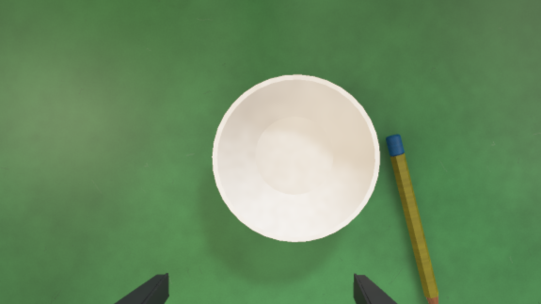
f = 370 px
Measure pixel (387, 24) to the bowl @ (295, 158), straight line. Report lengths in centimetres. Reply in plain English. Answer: Going straight from pixel (387, 24) to the bowl @ (295, 158) covers 11.8 cm.
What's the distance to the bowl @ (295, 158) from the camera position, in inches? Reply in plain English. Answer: In this image, the depth of the bowl @ (295, 158) is roughly 10.6 in.
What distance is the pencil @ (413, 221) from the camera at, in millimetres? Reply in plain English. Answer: The camera sees the pencil @ (413, 221) at a depth of 264 mm.
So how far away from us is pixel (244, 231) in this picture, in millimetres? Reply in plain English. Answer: The distance between the lens and pixel (244, 231) is 278 mm.
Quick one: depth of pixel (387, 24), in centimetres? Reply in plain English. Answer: Seen from the camera, pixel (387, 24) lies at a depth of 26.5 cm.
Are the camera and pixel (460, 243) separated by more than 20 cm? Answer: yes
